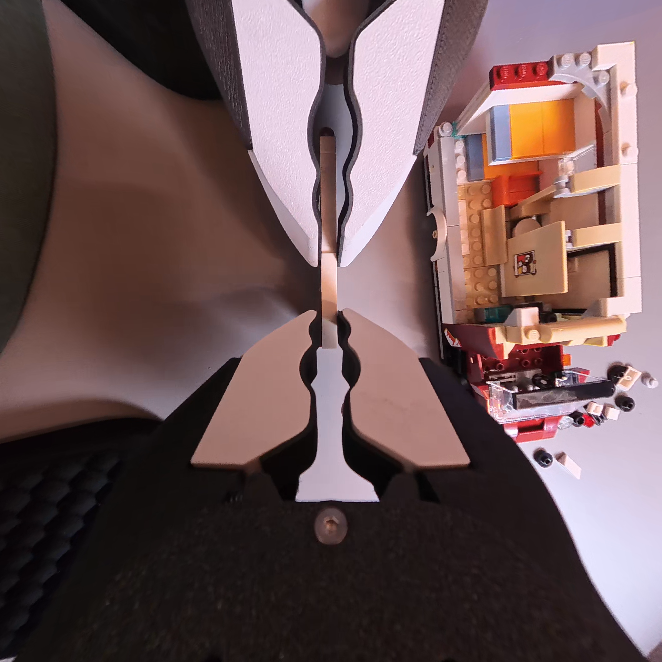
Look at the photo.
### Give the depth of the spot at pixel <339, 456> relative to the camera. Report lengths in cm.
19.2 cm.

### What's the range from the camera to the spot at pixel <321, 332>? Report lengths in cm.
13.2 cm.

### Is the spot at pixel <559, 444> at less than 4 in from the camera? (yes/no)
No.

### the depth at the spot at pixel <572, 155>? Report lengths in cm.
14.1 cm.

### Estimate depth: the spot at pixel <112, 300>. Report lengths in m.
0.174 m.

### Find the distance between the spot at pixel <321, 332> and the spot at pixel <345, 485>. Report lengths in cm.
12.4 cm.

